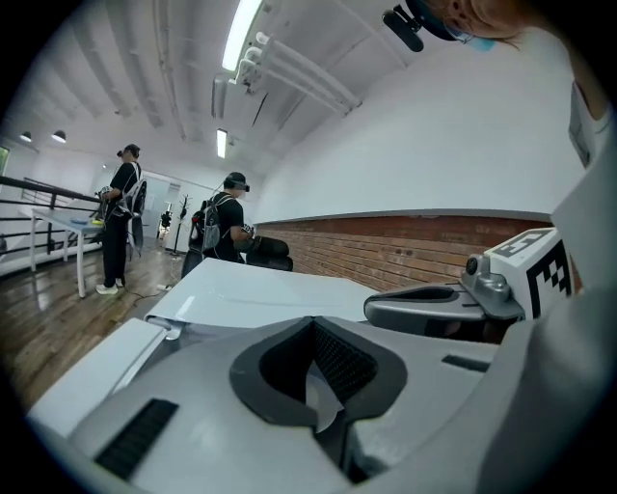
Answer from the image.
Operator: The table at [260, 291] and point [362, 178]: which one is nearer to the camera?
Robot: the table at [260, 291]
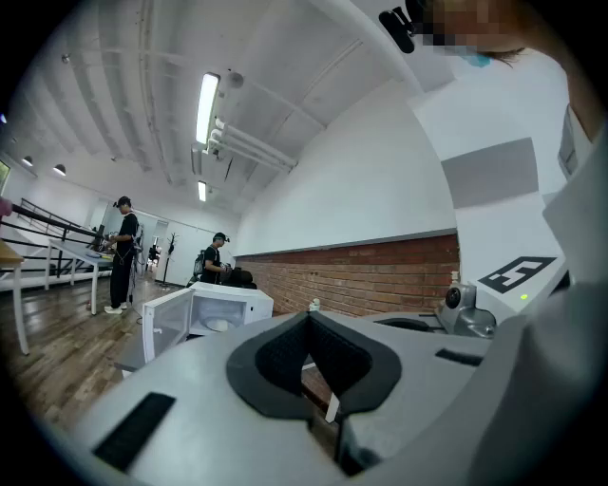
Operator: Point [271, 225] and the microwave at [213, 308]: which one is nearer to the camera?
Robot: the microwave at [213, 308]
